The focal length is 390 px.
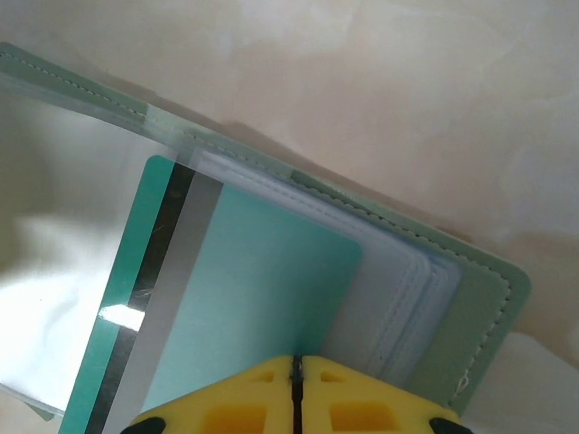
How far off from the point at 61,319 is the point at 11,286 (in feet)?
0.064

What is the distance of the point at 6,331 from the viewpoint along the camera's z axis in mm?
119

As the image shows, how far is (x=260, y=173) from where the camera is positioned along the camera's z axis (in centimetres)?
9.3

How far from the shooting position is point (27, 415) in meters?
0.133

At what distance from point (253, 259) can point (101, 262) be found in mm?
46

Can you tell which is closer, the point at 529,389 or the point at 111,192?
the point at 529,389

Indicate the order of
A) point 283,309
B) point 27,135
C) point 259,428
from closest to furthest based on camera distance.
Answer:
point 259,428 → point 283,309 → point 27,135

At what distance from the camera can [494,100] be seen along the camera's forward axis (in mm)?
83

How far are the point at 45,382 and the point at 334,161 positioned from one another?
10.8 centimetres

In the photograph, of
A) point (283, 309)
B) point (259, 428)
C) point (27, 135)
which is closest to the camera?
point (259, 428)

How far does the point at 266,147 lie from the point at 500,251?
0.060 metres

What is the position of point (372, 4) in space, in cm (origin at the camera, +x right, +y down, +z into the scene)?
(1.9, -4.8, 9.0)

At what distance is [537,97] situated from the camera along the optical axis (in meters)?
0.081

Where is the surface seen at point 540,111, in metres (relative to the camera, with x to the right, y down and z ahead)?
(0.052, -0.022, 0.081)

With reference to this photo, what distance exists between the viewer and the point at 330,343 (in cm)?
9.1

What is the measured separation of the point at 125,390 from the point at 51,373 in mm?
33

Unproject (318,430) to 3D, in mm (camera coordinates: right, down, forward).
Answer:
(5, 33, 60)

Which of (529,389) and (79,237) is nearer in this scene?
(529,389)

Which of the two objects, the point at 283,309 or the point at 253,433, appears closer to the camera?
the point at 253,433

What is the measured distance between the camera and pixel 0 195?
117mm

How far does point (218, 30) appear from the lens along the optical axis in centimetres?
10.2

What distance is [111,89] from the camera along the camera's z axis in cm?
11.1

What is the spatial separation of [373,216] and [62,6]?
10.8 cm
